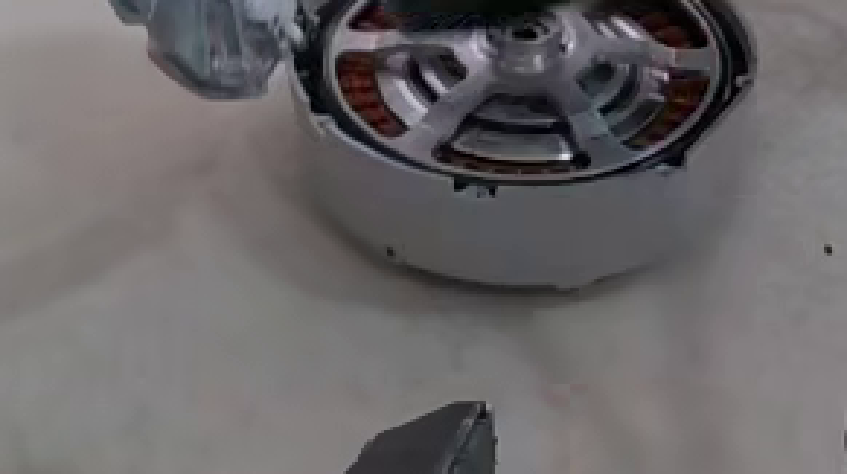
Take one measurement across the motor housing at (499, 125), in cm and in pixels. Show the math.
Physical size: about 7.5 cm
Opposite edges: (300, 120), (716, 132)
Apparent size = sqrt((716 - 300)^2 + (132 - 120)^2) = 416 px
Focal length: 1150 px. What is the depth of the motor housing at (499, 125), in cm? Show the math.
Depth = focal length * physical size / apparent size = 1150 * 7.5 / 416 = 20.7 cm
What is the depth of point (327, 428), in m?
0.187
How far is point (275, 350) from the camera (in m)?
0.197
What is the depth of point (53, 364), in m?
0.193
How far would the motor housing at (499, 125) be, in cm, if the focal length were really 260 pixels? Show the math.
Depth = focal length * physical size / apparent size = 260 * 7.5 / 416 = 4.7 cm
